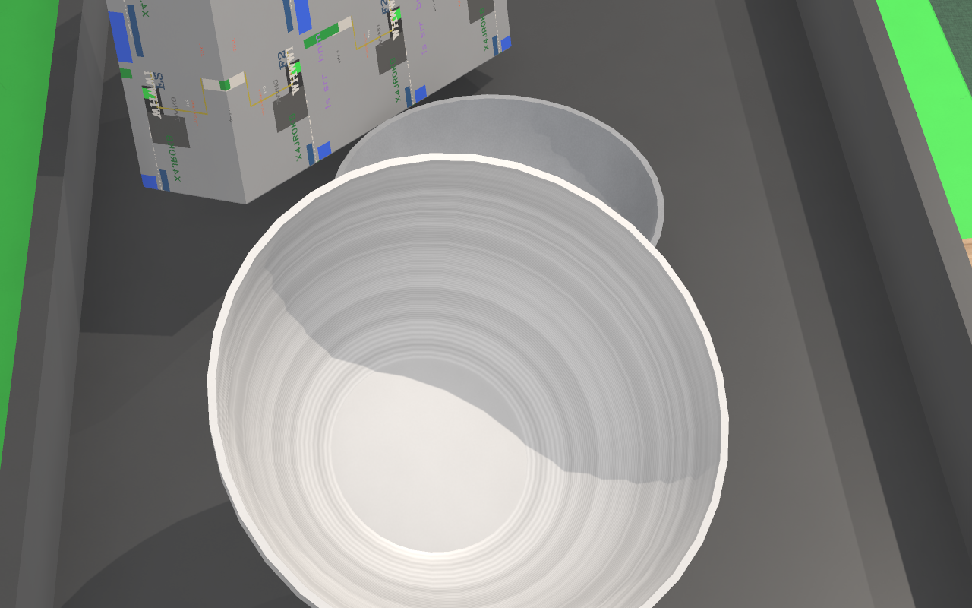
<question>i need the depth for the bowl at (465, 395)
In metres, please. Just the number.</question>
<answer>0.801</answer>
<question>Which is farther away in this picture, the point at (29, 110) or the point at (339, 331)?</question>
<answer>point at (29, 110)</answer>
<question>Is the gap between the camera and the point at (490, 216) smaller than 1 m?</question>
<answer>Yes.</answer>
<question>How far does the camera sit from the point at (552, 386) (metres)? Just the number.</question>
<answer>0.805</answer>
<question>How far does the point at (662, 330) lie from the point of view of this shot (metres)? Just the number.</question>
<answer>0.776</answer>
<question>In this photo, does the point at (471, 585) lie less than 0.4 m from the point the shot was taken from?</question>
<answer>No.</answer>
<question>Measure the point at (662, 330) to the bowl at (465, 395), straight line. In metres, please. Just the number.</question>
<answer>0.086</answer>
